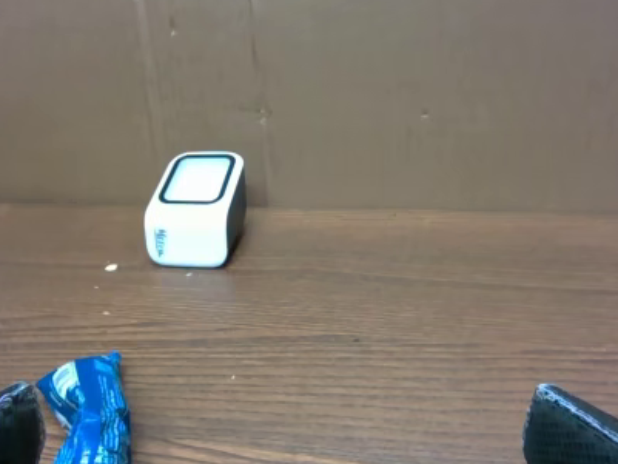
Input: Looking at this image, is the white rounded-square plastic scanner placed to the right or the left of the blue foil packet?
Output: right
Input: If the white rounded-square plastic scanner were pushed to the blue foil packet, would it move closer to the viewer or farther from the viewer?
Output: closer
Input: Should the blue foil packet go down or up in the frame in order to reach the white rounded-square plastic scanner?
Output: up
